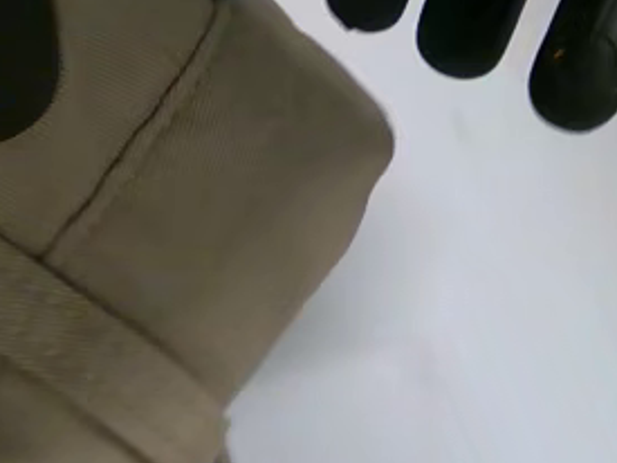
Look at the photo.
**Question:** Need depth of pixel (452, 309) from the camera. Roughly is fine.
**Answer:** 28 centimeters.

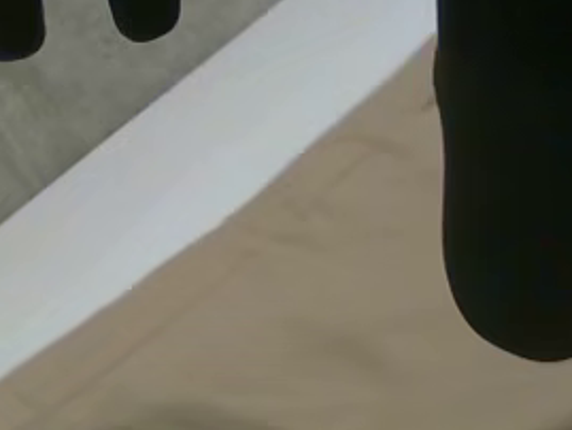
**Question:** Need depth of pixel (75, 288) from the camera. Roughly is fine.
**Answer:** 51 centimeters.

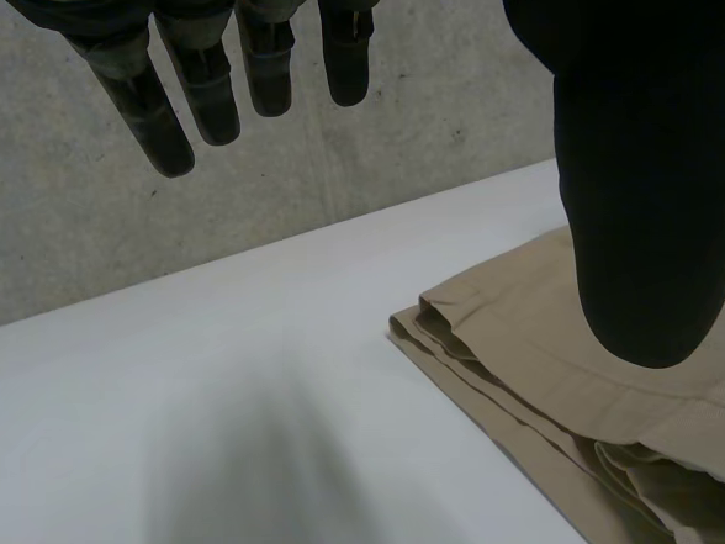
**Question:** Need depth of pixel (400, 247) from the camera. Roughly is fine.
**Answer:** 56 centimeters.

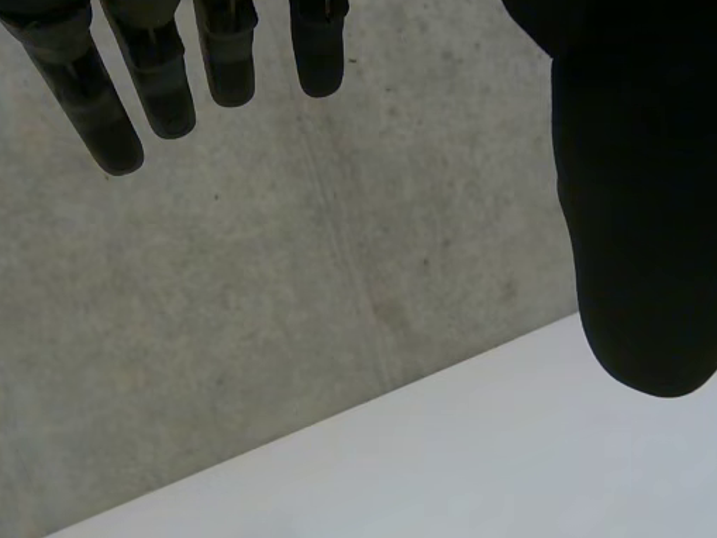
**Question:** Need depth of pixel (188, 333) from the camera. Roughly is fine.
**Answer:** 67 centimeters.

